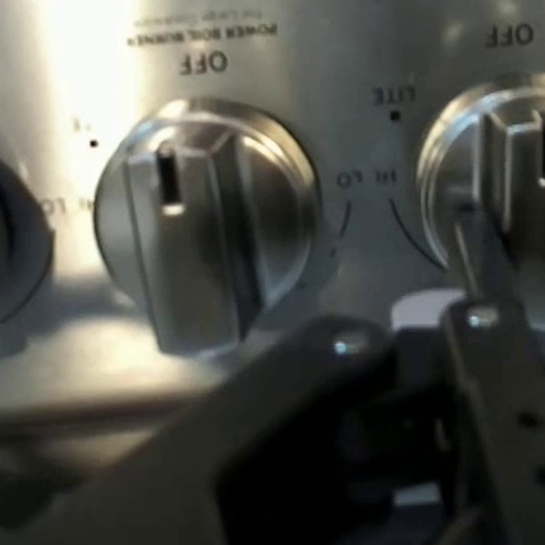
The true width of the switch knob near (x=205, y=189) is 42 mm.
Judging by eye, the switch knob near (x=205, y=189) is 153 mm from the camera.
